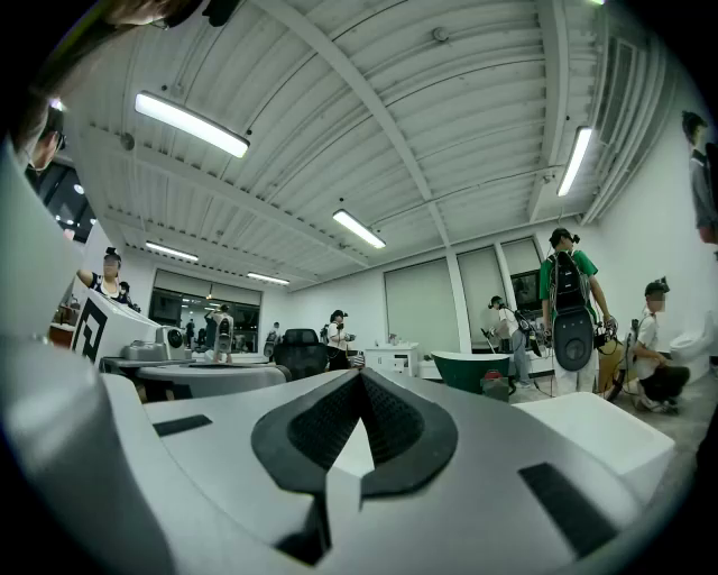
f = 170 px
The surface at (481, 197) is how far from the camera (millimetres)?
2070 millimetres

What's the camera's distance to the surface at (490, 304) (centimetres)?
259.1 centimetres

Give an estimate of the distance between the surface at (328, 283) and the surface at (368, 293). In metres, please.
1.480 metres

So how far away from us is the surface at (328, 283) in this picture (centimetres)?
507.2 centimetres

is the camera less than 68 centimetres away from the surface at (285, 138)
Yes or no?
no

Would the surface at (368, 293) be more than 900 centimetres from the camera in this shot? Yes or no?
no

